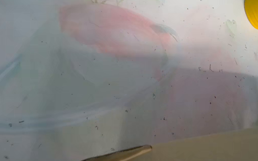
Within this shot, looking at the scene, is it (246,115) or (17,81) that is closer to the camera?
(17,81)

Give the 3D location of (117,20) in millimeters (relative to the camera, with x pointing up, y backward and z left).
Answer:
(85, -263, 15)

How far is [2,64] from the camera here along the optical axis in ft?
0.703

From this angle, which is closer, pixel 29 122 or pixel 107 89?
pixel 29 122

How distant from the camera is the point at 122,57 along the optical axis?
0.843 feet

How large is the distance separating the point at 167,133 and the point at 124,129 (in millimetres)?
69

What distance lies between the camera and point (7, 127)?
20.7 cm

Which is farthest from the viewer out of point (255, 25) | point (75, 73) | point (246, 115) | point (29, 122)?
point (255, 25)

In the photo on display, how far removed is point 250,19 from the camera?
1.220ft

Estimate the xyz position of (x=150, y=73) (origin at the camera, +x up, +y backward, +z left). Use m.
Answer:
(0.009, -0.268, -0.036)

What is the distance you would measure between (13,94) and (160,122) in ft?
0.602

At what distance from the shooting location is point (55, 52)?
0.231m

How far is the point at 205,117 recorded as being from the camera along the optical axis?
290 millimetres

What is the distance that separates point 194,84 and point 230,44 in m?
0.143

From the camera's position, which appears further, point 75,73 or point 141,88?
point 141,88

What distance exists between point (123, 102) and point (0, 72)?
13.9 cm

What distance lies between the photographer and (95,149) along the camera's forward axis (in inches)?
8.99

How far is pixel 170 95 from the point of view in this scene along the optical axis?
27.3 centimetres

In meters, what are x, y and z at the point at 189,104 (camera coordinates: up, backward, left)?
(-0.040, -0.282, -0.106)

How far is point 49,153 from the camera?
0.214 meters

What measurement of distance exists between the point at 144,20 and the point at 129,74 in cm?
9.1

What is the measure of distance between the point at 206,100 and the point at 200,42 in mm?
106

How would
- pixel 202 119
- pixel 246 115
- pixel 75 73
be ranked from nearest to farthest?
pixel 75 73 < pixel 202 119 < pixel 246 115
